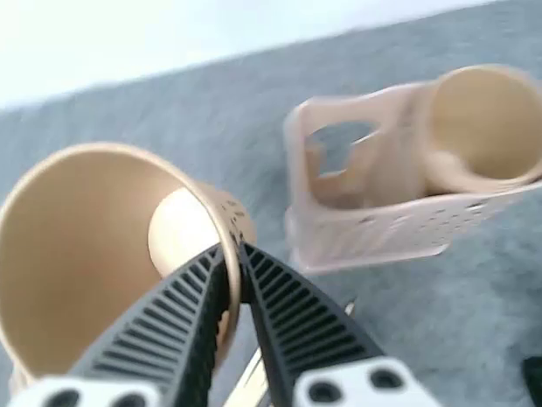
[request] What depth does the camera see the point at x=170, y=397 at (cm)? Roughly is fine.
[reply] 7
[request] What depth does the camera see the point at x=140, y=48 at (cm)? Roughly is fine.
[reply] 43
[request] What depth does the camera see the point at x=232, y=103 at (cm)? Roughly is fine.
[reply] 41
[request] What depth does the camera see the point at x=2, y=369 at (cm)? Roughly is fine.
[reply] 34
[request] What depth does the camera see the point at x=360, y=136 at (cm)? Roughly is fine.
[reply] 39
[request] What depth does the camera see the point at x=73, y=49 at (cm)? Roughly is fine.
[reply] 42
